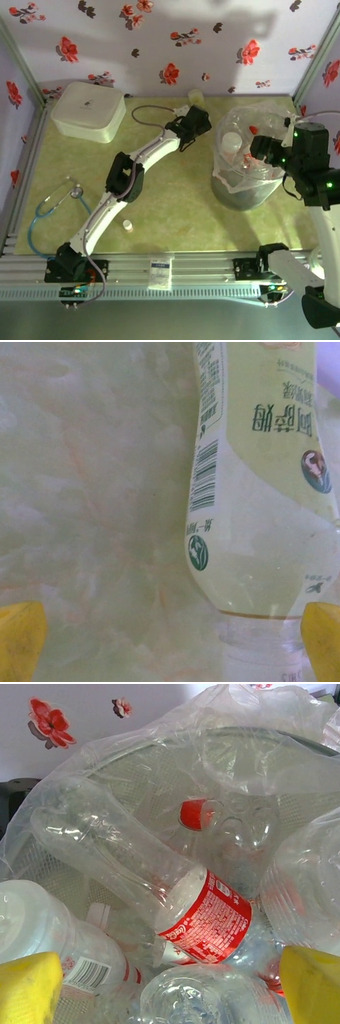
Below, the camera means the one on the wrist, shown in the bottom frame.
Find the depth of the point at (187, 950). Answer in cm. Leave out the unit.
19.5
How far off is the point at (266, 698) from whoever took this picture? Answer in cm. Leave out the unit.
19.1
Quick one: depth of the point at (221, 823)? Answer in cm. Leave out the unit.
22.4
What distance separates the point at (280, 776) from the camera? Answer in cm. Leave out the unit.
18.3
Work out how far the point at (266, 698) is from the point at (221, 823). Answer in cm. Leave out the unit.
9.4
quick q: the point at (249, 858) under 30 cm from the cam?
yes
